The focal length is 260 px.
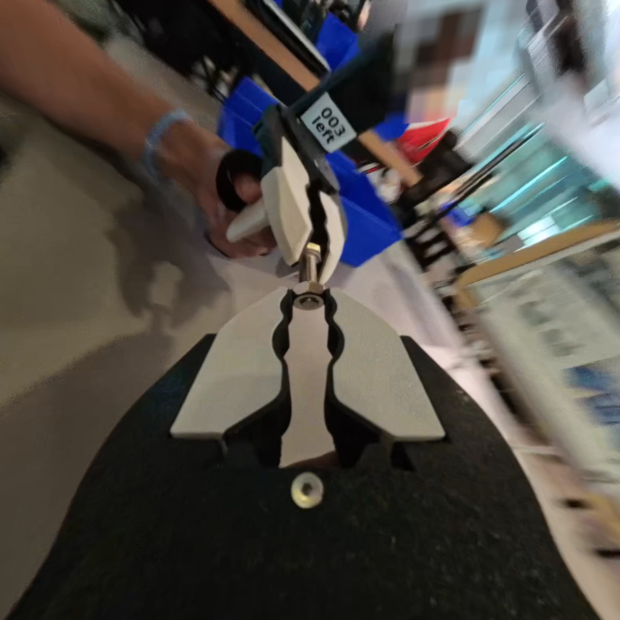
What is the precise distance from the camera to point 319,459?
0.23m

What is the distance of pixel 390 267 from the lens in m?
0.64

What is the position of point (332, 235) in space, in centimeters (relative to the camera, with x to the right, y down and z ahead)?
(1.4, -4.8, 16.9)

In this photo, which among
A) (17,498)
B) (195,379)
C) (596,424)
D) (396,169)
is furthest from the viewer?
(396,169)

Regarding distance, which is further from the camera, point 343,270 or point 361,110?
point 343,270

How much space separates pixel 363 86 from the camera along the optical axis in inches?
7.20

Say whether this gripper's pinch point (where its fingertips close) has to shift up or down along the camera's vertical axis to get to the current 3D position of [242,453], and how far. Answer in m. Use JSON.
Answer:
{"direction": "down", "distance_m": 0.042}

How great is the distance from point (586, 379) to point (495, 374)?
1.06 m

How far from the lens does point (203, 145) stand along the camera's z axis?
24.7cm

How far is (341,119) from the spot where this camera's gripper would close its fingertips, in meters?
0.16

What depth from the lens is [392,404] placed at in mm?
70

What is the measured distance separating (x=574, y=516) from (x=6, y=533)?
149.5 cm

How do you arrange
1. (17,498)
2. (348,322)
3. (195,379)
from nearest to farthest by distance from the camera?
1. (195,379)
2. (348,322)
3. (17,498)

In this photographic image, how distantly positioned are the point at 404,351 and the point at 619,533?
13.75 inches

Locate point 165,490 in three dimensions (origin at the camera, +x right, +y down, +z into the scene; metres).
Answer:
(-0.029, 0.036, 0.052)

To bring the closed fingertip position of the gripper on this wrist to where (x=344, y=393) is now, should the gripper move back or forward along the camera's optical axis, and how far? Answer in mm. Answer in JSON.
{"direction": "back", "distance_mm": 71}

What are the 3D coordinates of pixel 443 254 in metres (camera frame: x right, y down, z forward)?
(1.397, -0.581, 2.729)

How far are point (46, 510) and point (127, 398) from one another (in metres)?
0.06

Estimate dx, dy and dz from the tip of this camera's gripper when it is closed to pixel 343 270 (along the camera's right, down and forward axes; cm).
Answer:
(6.0, -6.1, 32.3)

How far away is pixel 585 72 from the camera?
13.120 ft

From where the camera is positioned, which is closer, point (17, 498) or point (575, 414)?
point (17, 498)

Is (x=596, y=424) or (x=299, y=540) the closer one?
(x=299, y=540)

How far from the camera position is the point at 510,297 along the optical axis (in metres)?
0.36

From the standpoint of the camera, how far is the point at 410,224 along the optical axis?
2401 millimetres

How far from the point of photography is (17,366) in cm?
14.9

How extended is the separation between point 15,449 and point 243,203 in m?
0.19

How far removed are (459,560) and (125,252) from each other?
280 millimetres
